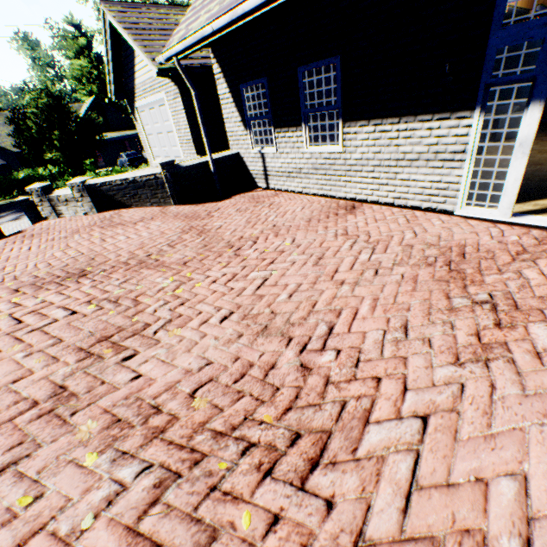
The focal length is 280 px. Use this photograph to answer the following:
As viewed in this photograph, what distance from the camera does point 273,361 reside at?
8.21 ft

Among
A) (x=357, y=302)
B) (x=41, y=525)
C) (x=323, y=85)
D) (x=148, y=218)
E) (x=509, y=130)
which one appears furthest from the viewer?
(x=509, y=130)

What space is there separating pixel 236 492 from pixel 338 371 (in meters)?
1.13

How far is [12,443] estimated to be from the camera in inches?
82.1

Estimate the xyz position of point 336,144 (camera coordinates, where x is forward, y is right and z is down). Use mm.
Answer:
(6033, 1389, -2827)

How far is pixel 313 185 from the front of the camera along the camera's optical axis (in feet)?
21.9

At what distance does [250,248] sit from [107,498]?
11.5 ft

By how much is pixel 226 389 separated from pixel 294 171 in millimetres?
5877

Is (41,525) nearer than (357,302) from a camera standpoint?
Yes

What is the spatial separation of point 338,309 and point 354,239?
1.81 meters

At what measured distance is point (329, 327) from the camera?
279cm

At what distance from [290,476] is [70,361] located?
2.39 meters

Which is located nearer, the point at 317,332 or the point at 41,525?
the point at 41,525

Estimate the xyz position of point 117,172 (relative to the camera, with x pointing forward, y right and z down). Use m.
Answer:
(15.70, -8.85, -5.77)

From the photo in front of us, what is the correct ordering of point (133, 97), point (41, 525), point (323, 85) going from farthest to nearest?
1. point (133, 97)
2. point (323, 85)
3. point (41, 525)

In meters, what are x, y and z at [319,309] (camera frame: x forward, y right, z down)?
(3.06, 0.51, 0.40)

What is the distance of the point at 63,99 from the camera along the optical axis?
15496 mm

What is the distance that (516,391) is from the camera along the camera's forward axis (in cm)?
199

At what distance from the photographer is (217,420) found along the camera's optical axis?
6.80ft

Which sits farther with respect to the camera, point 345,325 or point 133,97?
point 133,97

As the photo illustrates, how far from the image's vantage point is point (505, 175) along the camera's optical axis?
229 inches

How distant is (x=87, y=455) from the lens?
6.35 feet

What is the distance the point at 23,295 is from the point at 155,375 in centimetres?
297
